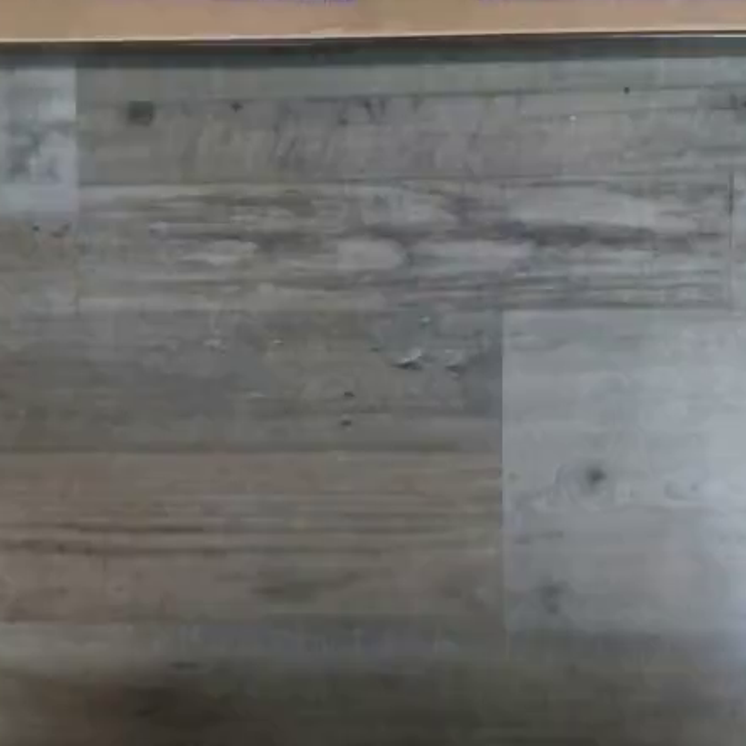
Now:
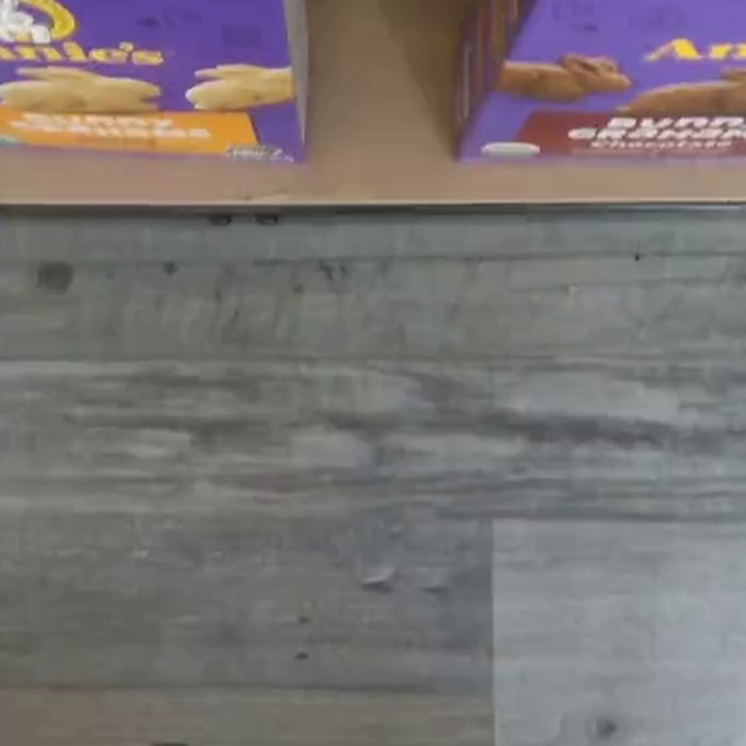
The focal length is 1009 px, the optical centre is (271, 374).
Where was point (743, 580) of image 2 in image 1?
[708, 355]
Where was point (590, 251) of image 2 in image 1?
[587, 85]
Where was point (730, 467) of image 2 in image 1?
[699, 263]
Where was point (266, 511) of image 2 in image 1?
[317, 307]
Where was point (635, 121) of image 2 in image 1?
out of view
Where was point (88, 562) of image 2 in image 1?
[171, 350]
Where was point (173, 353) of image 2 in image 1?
[240, 177]
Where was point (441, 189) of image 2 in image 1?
[465, 21]
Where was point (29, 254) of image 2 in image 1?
[119, 95]
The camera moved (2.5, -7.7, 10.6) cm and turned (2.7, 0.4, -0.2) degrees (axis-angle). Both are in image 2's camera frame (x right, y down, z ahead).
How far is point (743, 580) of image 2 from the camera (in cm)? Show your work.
Match in image 1: (708, 355)
Lens distortion: small
With the camera's turn undone = (708, 355) rotated by (-2.7, -0.4, 0.2) degrees = (700, 404)
Disparity in y = 404 − 580 = -176 px
Pixels from centre = 404 − 374 = 30 px
Depth = (focal length × move down − pixels from centre × move ahead) ÷ disparity = (1009 × (-7.7) − 30 × 10.6) ÷ (-176) = (-7769.3 − 318) ÷ (-176) = -8087.3 ÷ (-176) = 46.0 cm
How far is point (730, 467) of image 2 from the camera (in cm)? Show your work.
Match in image 1: (699, 263)
Lens distortion: small
With the camera's turn undone = (699, 263) rotated by (-2.7, -0.4, 0.2) degrees = (689, 313)
Disparity in y = 313 − 467 = -154 px
Pixels from centre = 313 − 374 = -61 px
Depth = (focal length × move down − pixels from centre × move ahead) ÷ disparity = (1009 × (-7.7) − (-61) × 10.6) ÷ (-154) = (-7769.3 − (-646.6)) ÷ (-154) = -7122.7 ÷ (-154) = 46.3 cm
